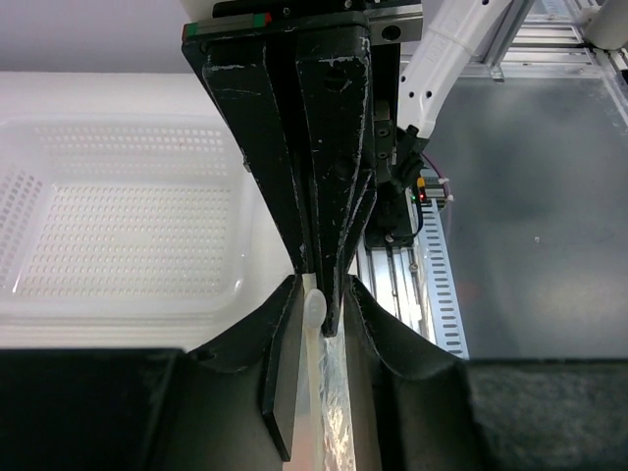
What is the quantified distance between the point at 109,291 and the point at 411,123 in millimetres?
433

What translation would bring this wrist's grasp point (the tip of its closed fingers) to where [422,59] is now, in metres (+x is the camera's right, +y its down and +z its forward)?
(0.114, -0.215, 0.273)

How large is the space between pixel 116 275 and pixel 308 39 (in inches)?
19.13

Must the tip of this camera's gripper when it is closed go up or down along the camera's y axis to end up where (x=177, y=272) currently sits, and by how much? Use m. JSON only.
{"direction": "down", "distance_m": 0.029}

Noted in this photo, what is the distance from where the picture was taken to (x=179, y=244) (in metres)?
0.53

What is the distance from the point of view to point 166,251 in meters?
0.52

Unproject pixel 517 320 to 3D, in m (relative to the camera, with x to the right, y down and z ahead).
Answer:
(0.263, 0.112, 0.504)

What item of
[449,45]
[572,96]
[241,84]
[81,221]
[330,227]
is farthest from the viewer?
[572,96]

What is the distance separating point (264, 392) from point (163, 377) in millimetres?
36

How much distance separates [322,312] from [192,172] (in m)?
0.46

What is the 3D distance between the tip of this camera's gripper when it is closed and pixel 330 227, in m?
0.02

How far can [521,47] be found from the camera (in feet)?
2.51

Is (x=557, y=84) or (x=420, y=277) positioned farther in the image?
(x=557, y=84)

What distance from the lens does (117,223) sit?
1.774 feet

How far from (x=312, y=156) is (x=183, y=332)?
40.9 centimetres

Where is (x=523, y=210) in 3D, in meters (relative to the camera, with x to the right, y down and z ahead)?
(0.313, -0.039, 0.584)

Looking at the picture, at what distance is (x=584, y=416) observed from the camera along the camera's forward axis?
0.03 m

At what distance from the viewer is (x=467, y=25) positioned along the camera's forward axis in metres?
0.40

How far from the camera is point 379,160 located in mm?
180

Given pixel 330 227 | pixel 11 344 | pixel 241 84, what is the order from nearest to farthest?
pixel 241 84 < pixel 330 227 < pixel 11 344

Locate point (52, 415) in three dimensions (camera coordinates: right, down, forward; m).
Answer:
(-0.022, 0.015, 0.031)

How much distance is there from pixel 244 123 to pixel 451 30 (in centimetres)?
36.5

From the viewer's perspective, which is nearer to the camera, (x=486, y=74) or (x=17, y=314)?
(x=17, y=314)

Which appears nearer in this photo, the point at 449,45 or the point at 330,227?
the point at 330,227

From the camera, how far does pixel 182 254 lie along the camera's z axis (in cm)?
52.3

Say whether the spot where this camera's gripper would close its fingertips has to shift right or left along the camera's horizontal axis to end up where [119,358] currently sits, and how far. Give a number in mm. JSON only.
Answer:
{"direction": "left", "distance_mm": 19}

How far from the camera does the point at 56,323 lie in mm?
477
